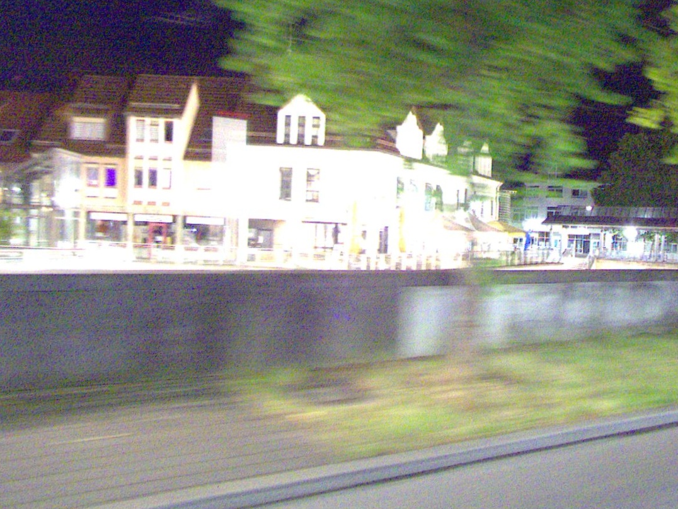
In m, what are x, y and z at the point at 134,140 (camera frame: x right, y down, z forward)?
(-12.70, -6.81, 39.52)

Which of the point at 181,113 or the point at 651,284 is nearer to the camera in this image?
the point at 651,284

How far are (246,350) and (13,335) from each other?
2.09m

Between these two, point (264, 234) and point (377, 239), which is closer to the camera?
point (264, 234)

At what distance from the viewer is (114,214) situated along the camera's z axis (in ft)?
133

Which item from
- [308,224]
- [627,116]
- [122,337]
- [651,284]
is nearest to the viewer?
[122,337]

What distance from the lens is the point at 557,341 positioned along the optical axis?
8.17 m

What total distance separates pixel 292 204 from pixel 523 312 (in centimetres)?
3108

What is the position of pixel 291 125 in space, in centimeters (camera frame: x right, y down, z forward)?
(-288, -765, 3854)

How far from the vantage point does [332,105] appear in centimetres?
792

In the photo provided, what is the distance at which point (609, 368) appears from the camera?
697 cm

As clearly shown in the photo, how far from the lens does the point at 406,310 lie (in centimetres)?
748

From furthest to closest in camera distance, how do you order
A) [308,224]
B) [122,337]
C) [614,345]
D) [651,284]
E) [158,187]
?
[308,224] > [158,187] > [651,284] > [614,345] > [122,337]

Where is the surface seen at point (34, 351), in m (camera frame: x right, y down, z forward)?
(-2.62, 0.80, 5.54)

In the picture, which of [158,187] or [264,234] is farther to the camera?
[264,234]

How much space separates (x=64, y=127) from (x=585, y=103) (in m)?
39.7

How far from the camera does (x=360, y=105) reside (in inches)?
265

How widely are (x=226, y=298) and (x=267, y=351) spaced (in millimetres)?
695

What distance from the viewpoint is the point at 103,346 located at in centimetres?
580

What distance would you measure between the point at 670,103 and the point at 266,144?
99.5 ft

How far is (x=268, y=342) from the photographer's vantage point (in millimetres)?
6539

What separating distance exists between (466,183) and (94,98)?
39792 mm

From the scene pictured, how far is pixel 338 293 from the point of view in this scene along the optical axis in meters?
6.86
